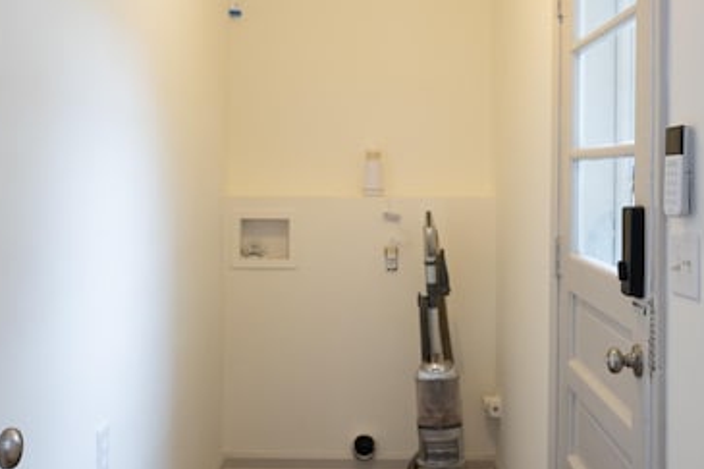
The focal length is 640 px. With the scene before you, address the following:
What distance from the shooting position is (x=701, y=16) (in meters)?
1.12

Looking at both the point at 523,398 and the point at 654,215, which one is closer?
the point at 654,215

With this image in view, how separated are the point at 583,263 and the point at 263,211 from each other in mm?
1756

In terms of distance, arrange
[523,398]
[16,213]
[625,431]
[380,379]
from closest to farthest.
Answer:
1. [16,213]
2. [625,431]
3. [523,398]
4. [380,379]

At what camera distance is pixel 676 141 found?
1.19 metres

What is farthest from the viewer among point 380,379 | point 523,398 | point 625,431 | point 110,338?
point 380,379

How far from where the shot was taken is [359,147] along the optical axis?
10.7 ft

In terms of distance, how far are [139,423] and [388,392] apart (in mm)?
1453

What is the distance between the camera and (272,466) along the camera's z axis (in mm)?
3274

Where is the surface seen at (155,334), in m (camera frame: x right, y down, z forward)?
(-0.65, 0.33, 2.18)

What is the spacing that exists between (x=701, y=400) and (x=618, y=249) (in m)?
0.50

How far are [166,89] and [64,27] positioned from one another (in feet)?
2.68

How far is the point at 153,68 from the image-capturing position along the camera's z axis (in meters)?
2.08

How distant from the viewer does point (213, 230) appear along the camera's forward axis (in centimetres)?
298

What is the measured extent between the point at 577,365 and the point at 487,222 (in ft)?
4.29

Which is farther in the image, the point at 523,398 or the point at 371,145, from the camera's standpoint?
the point at 371,145

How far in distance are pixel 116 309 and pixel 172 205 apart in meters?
0.61

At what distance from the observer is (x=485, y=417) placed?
3215 millimetres

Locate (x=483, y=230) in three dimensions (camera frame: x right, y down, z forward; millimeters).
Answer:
(647, -24, 3139)

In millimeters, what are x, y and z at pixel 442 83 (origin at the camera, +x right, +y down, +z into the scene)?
(465, -772, 3206)

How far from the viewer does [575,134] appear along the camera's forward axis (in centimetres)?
189

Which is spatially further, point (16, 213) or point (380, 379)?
point (380, 379)

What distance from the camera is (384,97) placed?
3233 mm
